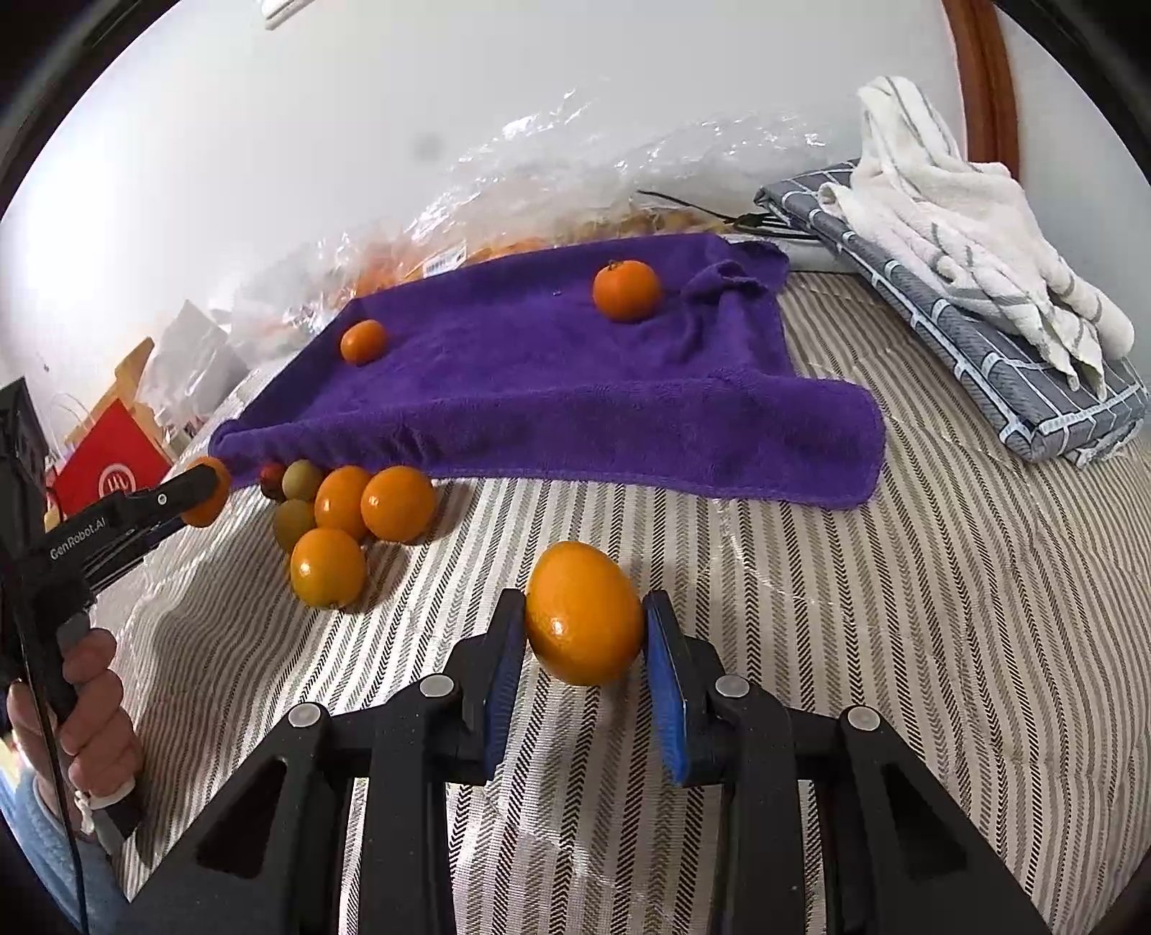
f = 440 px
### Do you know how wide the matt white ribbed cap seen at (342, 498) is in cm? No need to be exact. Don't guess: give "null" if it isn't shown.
null

### Give your best guess for how wide the tangerine seen at (585, 613) is. (in cm) No need to be exact. Don't guess: give "null" if it isn't shown.
approximately 3 cm

